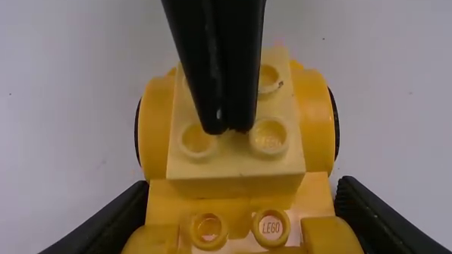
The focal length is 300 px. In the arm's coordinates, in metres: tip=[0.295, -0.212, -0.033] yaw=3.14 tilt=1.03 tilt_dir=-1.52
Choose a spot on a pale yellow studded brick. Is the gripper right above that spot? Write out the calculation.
Pale yellow studded brick: pixel (236, 158)
Going straight down, the gripper lands at: (244, 195)
Offset right in the picture ≈ 0.001 m
Offset up in the picture ≈ 0.000 m
Picture right, in the arm's axes = (cos(yaw), sin(yaw)) = (cos(3.14), sin(3.14)) = (-1.000, 0.002)
Picture up, in the arm's axes = (-sin(yaw), cos(yaw)) = (-0.002, -1.000)
Move = offset right * picture right + offset up * picture up = 0.001 * (-1.000, 0.002) + 0.000 * (-0.002, -1.000) = (-0.001, 0.000) m
Goal = tip + move = (0.295, -0.212) + (-0.001, 0.000) = (0.294, -0.212) m
Length of the move = sqrt((-0.001)^2 + 0.000^2) = 0.001 m
Lined up (within 0.02 m)? 0.001 < 0.02, so yes
